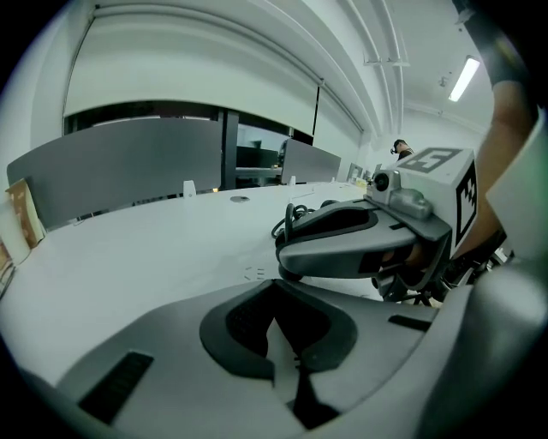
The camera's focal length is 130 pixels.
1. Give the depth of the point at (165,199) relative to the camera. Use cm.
About 36.0cm
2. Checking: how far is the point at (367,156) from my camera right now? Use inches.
About 81.5in
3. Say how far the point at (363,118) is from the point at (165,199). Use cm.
About 258.9cm
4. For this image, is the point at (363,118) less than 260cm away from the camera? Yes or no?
Yes
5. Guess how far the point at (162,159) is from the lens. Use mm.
About 293mm
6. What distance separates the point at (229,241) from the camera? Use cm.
About 23.2cm
